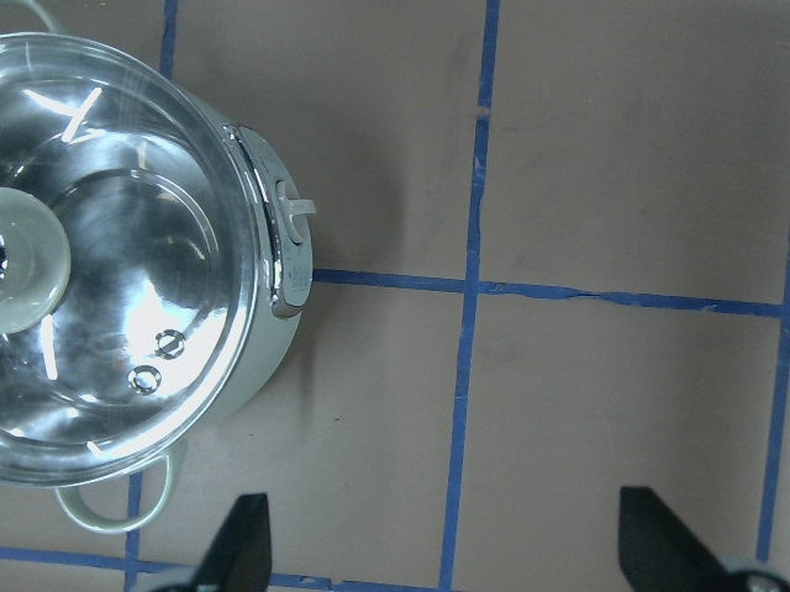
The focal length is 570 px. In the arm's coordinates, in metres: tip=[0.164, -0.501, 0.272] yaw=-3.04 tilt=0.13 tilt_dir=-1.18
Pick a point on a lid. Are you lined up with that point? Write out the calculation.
Lid: pixel (116, 369)
Spot straight below the gripper: (429, 385)
Offset right in the image ≈ -0.211 m
Offset up in the image ≈ 0.021 m
Image right, in the arm's axes = (cos(yaw), sin(yaw)) = (cos(-3.04), sin(-3.04)) = (-0.995, -0.101)
Image up, in the arm's axes = (-sin(yaw), cos(yaw)) = (0.101, -0.995)
Move = offset right × image right + offset up × image up = -0.211 × (-0.995, -0.101) + 0.021 × (0.101, -0.995) = (0.212, 0.000) m
Goal = tip + move = (0.164, -0.501) + (0.212, 0.000) = (0.376, -0.501) m
Length of the move = √(0.212² + 0.000²) = 0.212 m
Lined up (within 0.02 m)? 0.212 ≥ 0.02, so no
